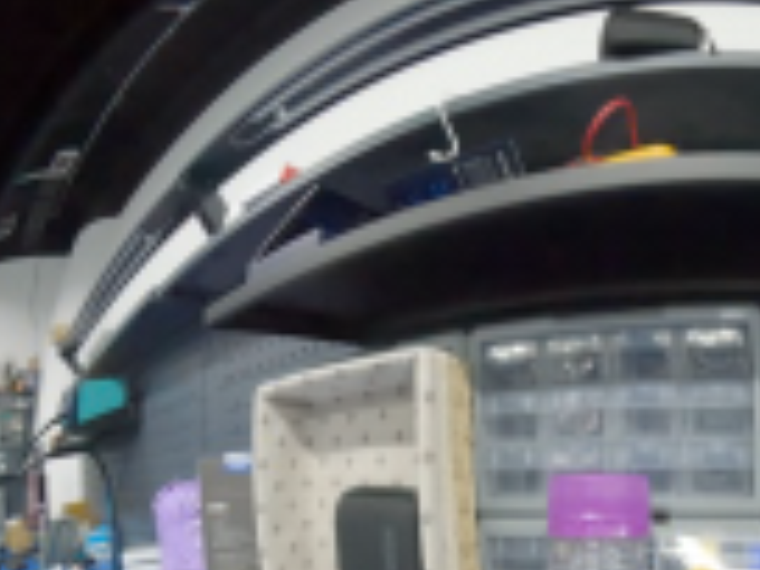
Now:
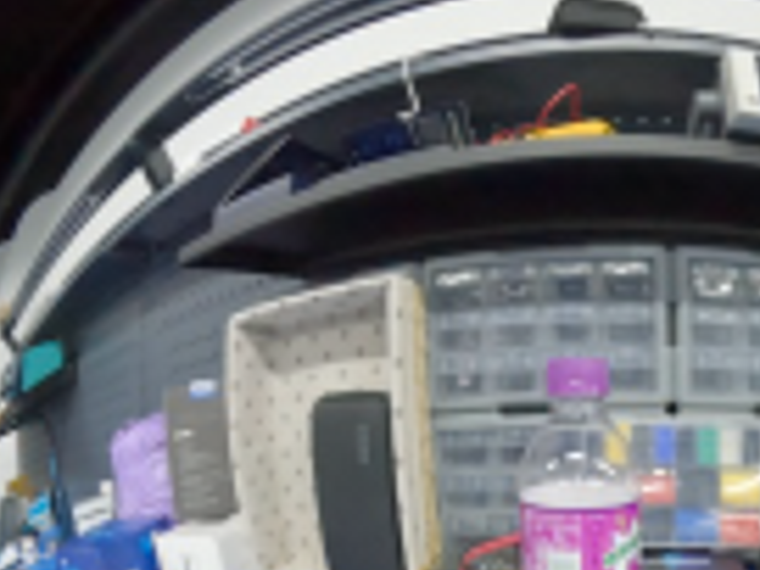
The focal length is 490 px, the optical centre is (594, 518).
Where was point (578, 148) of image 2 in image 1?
[640, 175]
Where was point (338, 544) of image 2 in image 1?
out of view
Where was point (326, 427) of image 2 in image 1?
[349, 526]
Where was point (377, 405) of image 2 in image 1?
[405, 505]
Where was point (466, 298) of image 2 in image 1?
[520, 376]
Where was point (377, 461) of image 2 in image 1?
out of view
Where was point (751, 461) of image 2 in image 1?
out of view
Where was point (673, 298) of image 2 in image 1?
out of view
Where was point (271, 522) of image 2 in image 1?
out of view
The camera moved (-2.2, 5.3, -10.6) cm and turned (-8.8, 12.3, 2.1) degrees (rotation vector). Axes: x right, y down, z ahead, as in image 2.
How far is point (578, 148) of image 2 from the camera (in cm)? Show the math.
Same point in image 1: (640, 175)
Lens distortion: too large to triangulate
Depth by eye ≈ 33.2 cm
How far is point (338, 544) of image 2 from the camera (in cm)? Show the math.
Same point in image 1: out of view, so can't triangulate
Depth by eye ≈ 49.6 cm
